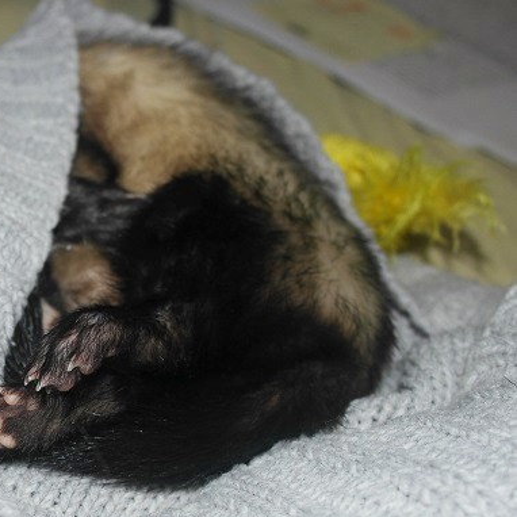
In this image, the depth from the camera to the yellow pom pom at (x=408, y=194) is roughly 23.6in.
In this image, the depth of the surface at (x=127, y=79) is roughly 24.3in.
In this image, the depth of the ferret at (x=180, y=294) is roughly 19.6in.
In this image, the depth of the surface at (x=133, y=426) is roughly 18.1in.
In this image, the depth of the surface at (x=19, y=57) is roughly 24.5in.
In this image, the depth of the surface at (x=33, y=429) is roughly 17.8in.
